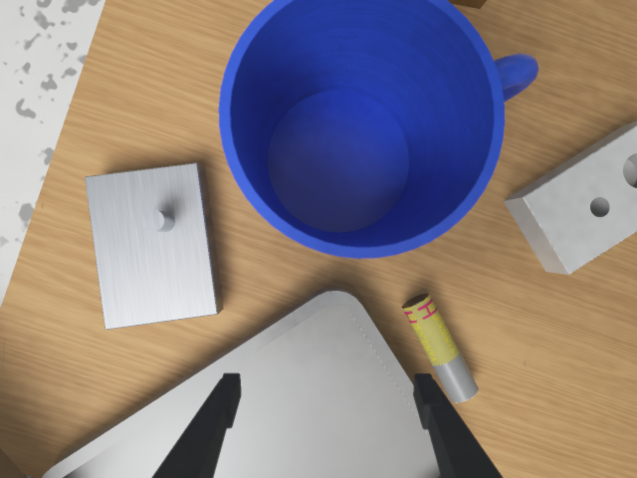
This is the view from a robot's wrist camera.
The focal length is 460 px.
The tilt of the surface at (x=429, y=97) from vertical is 4 degrees.
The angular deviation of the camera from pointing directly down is 3 degrees.
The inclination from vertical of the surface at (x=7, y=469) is 0 degrees.
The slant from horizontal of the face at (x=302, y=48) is 87 degrees.
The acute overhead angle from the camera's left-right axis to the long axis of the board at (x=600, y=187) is 32 degrees.
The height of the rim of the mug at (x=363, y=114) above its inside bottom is 8cm.
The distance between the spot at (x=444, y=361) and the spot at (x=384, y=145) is 10cm.
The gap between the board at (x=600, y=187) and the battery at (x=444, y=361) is 6cm.
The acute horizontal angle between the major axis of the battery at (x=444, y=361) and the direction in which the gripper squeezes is 62 degrees.
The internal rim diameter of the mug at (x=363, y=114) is 8cm.
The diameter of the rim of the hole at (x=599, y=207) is 1cm.
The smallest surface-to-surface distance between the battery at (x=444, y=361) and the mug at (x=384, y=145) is 4cm.
